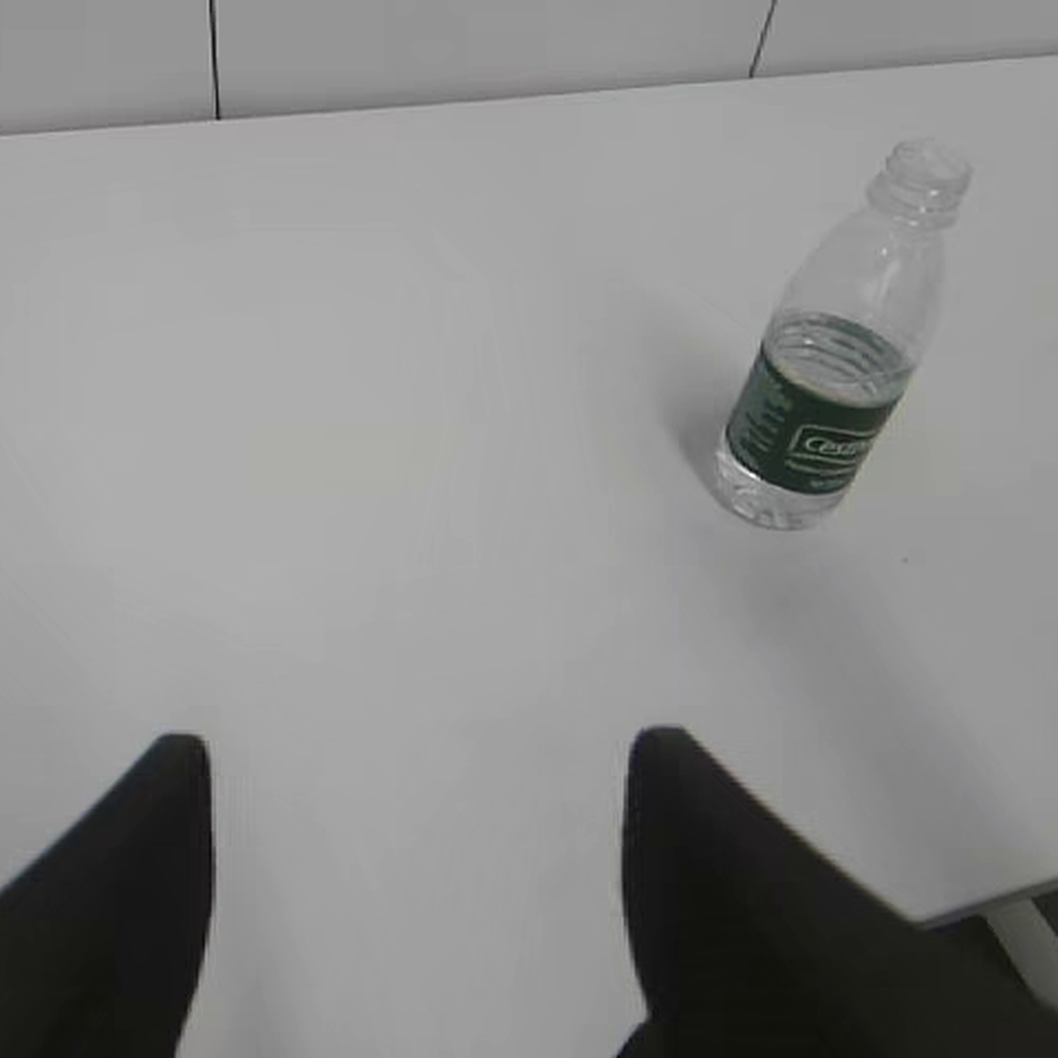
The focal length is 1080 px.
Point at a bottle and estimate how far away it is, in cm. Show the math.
Location: (854, 318)
Endpoints: (750, 518), (947, 149)
Size in the image = √((947 - 750)² + (518 - 149)²) = 418 px
Actual size ≈ 16.5 cm
Distance from the camera = focal length × actual size / size in the image = 1080 × 16.5 / 418 = 42.6 cm
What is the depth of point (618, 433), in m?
0.516
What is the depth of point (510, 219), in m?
0.638
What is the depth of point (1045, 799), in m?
0.394
